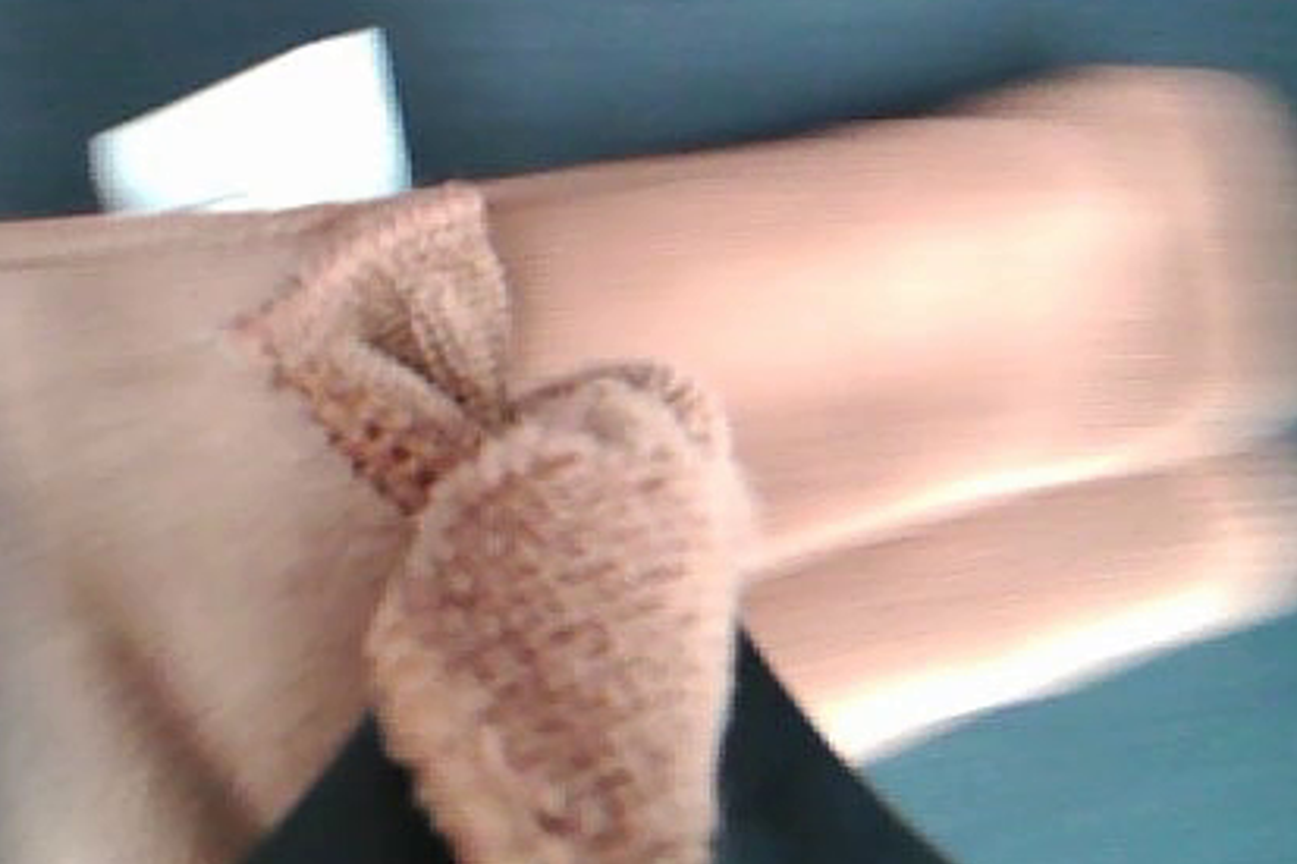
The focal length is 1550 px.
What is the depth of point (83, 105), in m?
0.21
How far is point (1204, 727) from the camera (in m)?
0.28
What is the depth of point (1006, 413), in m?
0.22
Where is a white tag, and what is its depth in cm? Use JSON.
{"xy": [255, 127], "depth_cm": 21.3}
